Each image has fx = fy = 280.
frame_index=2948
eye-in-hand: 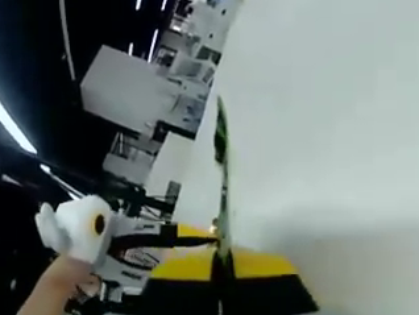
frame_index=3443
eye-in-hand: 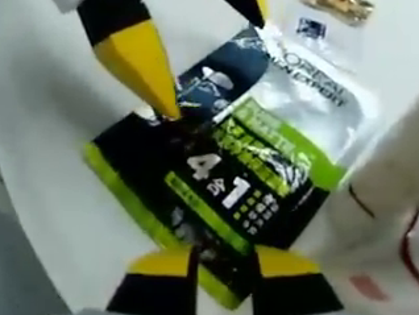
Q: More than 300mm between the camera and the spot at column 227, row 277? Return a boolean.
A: false
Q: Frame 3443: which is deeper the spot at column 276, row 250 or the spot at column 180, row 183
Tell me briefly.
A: The spot at column 180, row 183, by depth.
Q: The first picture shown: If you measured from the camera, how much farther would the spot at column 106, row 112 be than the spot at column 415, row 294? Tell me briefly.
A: By about 4612mm.
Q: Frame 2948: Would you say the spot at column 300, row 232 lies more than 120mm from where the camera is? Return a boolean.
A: true
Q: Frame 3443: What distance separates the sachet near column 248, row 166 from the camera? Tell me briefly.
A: 145mm or so.
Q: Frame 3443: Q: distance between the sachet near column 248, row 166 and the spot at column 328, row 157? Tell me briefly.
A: approx 47mm
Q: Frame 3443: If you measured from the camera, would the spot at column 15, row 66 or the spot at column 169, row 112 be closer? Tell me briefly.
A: The closer one is the spot at column 169, row 112.
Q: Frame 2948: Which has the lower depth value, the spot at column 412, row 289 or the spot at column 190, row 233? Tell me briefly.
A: Closer: the spot at column 412, row 289
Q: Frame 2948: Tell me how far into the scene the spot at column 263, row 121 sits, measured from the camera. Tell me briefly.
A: Maybe 318mm.
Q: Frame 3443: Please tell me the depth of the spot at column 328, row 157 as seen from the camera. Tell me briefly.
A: The camera is 146mm from the spot at column 328, row 157.
